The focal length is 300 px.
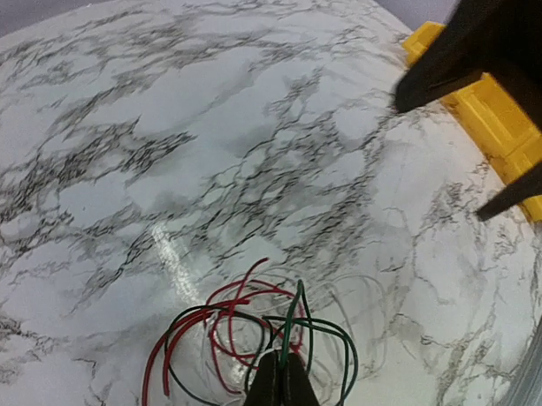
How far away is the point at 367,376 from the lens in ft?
0.608

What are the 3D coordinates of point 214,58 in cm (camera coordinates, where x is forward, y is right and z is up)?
(30.7, -6.4, 16.3)

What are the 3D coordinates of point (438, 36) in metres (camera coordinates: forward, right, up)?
(0.082, 0.058, 0.059)

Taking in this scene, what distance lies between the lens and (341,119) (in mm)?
306

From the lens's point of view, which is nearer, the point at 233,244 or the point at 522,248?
the point at 233,244

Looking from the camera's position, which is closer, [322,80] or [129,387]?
[129,387]

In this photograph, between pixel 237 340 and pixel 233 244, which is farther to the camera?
pixel 233 244

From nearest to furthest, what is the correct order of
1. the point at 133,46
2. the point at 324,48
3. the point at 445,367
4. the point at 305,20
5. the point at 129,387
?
the point at 129,387
the point at 445,367
the point at 133,46
the point at 324,48
the point at 305,20

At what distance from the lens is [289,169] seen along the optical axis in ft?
0.841

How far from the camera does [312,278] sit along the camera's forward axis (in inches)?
8.41

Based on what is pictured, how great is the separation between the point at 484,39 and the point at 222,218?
0.644ft

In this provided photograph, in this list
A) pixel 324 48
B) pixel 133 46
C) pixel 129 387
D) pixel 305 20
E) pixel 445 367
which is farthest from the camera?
pixel 305 20

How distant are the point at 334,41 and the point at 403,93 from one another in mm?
364

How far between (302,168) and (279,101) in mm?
85

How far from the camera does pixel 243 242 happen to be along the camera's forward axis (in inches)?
8.45

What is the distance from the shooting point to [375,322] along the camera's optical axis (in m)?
0.207

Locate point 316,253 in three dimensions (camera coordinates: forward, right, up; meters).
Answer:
(0.224, 0.035, -0.039)

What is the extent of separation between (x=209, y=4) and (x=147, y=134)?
0.270 metres

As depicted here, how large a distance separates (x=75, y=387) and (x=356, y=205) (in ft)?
0.853

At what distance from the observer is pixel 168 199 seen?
0.216 meters

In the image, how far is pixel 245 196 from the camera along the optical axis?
233mm

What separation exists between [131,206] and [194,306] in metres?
0.087

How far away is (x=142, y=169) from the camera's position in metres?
0.222
